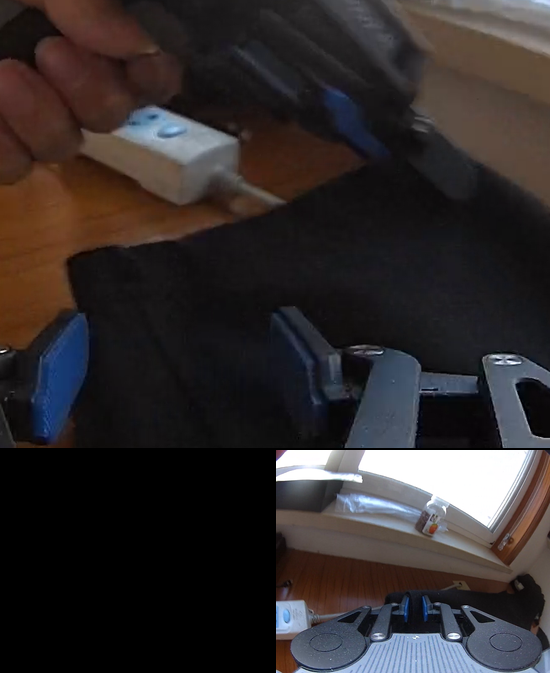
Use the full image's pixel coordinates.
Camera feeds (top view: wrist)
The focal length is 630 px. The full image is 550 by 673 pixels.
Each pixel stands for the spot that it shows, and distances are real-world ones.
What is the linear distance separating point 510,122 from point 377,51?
0.915 feet

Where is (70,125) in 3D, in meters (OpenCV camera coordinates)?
(-0.055, -0.027, 0.163)

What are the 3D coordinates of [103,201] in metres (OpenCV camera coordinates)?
(-0.087, -0.011, 0.308)

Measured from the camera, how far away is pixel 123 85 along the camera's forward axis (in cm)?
16.5

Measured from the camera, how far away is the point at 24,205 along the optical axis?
0.966ft

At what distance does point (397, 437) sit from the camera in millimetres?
74

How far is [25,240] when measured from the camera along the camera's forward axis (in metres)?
0.268

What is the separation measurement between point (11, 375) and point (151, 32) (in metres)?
0.105

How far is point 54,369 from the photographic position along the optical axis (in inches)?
3.71

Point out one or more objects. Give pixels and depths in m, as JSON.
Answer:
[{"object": "white power strip", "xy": [166, 152], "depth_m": 0.309}]

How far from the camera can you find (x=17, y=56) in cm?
15.8

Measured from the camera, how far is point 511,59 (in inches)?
14.82

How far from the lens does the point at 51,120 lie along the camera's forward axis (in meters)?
0.159
